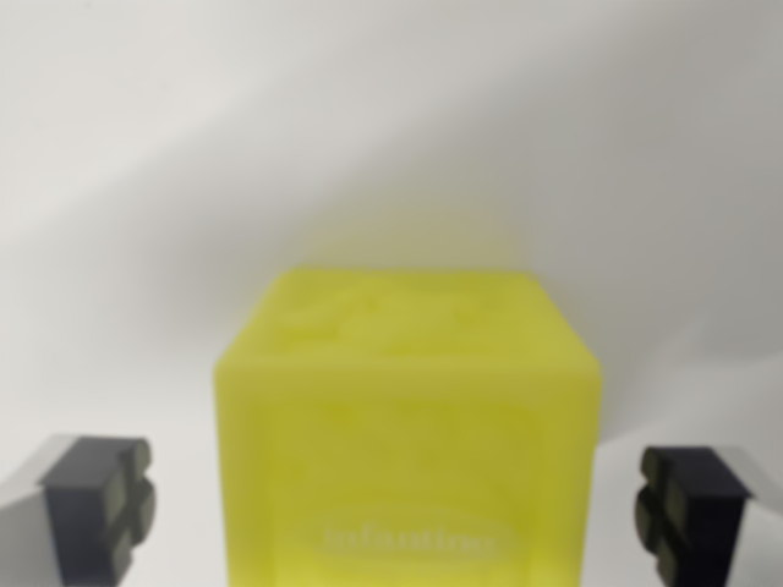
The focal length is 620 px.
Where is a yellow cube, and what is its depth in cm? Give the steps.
Position in the image: (409, 412)
Edge pixels: (219, 428), (596, 428)
Span in pixels = 596 - 219 = 377 px
Actual span ≈ 5.6 cm
Distance from the camera = focal length × actual span / span in pixels = 620 × 5.6 / 377 = 9.2 cm
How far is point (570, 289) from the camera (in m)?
0.14
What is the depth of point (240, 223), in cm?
13.5
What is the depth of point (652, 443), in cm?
14.9
